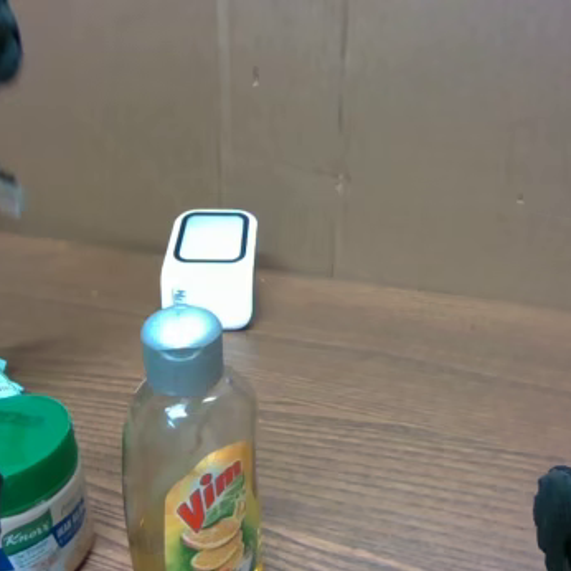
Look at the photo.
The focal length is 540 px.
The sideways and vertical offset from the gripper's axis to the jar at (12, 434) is 13.3 cm left and 10.1 cm down.
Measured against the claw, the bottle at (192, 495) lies left.
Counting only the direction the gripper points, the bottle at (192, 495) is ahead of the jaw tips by 8.8 cm.
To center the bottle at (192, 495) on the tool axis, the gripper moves 3.6 cm left and 8.9 cm down.
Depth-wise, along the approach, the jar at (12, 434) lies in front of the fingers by 13.7 cm.
